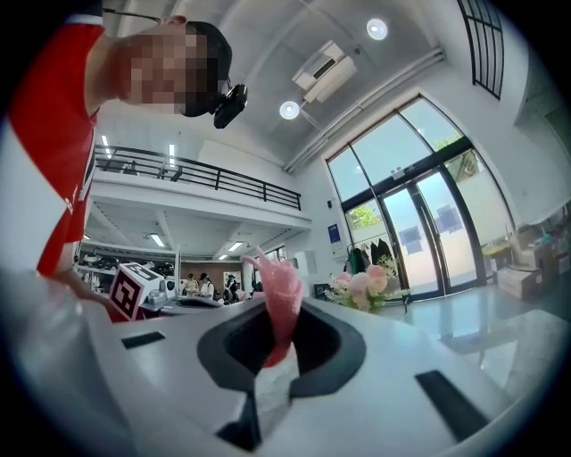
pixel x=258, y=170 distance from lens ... 3.9 m
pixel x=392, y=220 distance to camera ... 2.5 m
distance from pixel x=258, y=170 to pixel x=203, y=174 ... 1.6 m
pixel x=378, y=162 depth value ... 2.7 m
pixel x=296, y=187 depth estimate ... 4.6 m
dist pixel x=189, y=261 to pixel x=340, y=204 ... 6.8 m
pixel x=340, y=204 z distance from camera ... 3.4 m
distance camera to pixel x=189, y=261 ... 5.6 m
